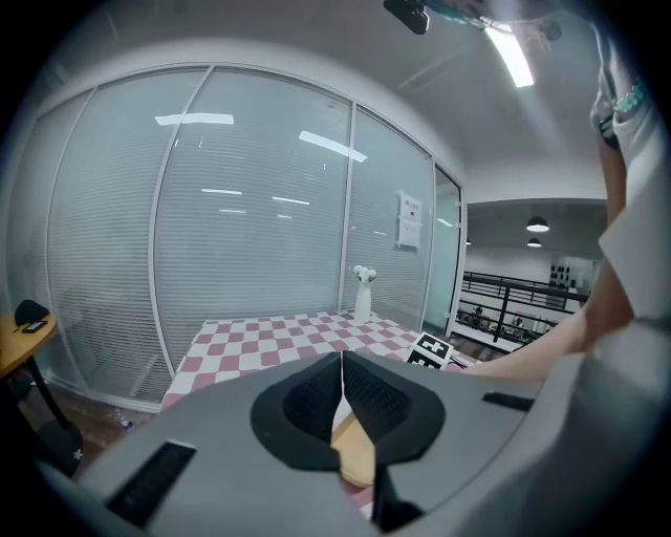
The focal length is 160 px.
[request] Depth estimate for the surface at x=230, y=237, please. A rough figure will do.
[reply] 0.71 m.
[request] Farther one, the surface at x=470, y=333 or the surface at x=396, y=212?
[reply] The surface at x=470, y=333.
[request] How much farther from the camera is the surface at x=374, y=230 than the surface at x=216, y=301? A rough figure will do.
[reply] 0.42 m.
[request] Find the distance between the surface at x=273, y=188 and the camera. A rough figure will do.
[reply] 0.78 m.
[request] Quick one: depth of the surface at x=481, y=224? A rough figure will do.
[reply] 4.42 m.
